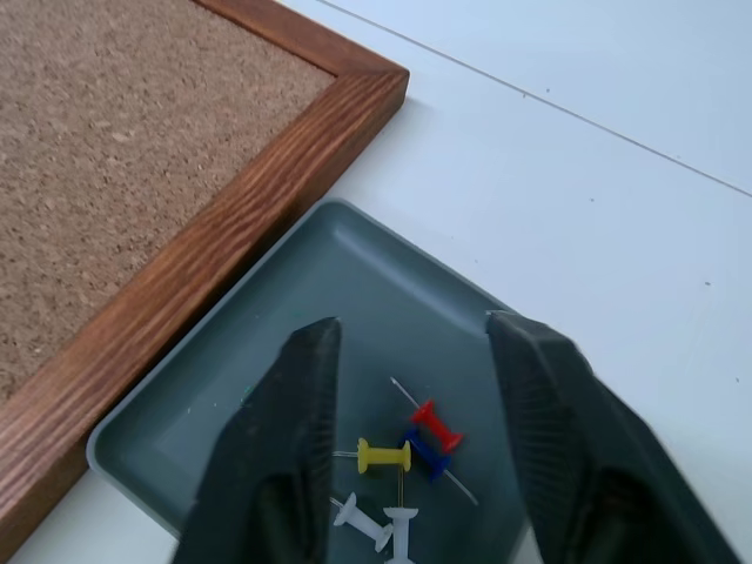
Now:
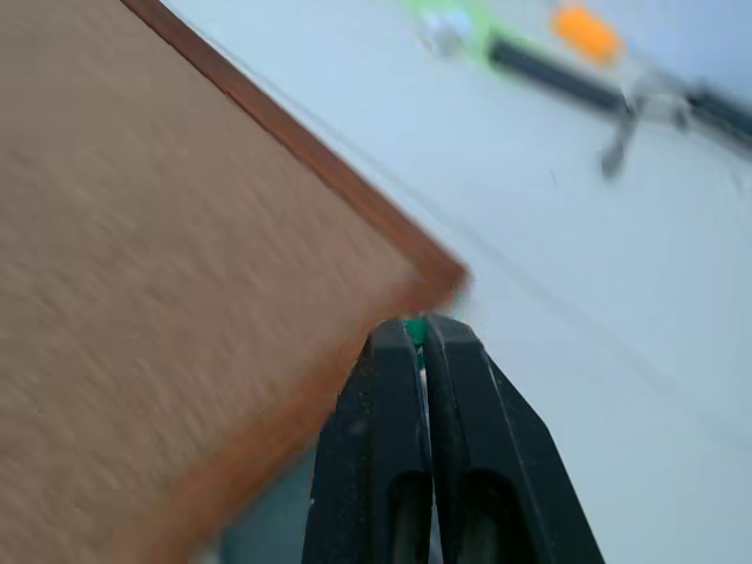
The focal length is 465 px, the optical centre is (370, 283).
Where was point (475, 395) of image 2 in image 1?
on the gripper
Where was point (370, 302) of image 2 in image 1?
[274, 134]
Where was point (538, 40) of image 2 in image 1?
out of view
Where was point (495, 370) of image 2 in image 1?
on the gripper
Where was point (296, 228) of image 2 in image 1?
[164, 65]
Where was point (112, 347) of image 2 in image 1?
out of view
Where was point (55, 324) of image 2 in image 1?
out of view
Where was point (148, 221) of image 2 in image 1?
out of view
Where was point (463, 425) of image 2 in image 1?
on the gripper
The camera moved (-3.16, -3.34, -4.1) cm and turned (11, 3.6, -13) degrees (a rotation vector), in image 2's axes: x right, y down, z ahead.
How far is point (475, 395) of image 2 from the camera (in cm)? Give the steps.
Match in image 1: it moves with the camera, so can't triangulate
Estimated depth ~ 6.9 cm
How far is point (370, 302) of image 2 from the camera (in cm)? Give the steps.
Match in image 1: (274, 134)
Lens distortion: small
Corrected for the turn = (274, 134) rotated by (-11, -3.6, 13) degrees = (274, 206)
Parallax in x = 274 - 370 = -96 px
Pixels from centre = 274 - 370 = -96 px
Depth = (focal length * move right - pixels from centre * move ahead) / parallax = (465 * (-3.16) - (-96) * (-4.1)) / (-96) = (-1469.4 - 393.6) / (-96) = -1863 / (-96) = 19.4 cm
